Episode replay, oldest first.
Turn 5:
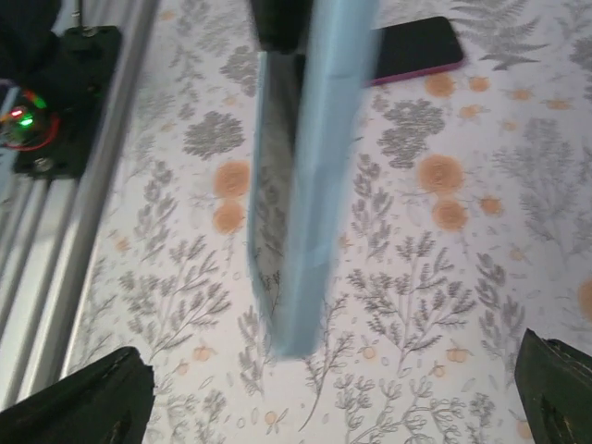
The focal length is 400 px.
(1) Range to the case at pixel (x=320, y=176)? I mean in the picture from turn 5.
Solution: 0.089 m or so.
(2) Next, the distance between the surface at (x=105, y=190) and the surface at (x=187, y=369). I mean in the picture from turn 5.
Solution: My estimate is 0.202 m.
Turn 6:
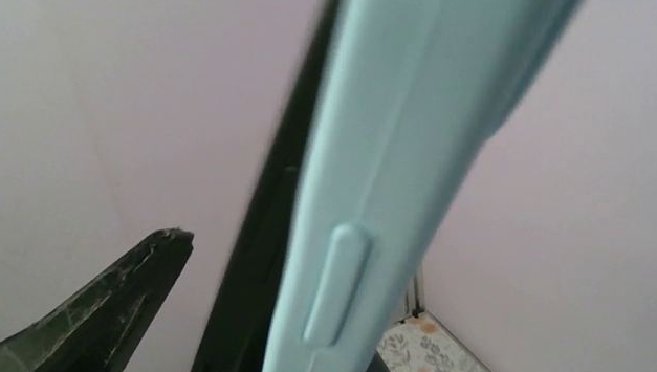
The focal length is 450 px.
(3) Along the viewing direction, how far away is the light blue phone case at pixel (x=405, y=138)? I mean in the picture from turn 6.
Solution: Close to 0.041 m.
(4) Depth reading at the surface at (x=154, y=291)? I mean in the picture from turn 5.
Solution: Its depth is about 0.359 m.
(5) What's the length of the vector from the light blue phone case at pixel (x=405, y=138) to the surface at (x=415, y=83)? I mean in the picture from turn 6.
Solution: About 0.005 m.
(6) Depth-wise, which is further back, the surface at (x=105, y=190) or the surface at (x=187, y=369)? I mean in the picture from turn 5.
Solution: Looks like the surface at (x=105, y=190).
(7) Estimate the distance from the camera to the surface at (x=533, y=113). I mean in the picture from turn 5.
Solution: Roughly 0.368 m.
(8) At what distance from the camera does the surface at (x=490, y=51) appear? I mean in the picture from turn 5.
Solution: The surface at (x=490, y=51) sits about 0.405 m away.
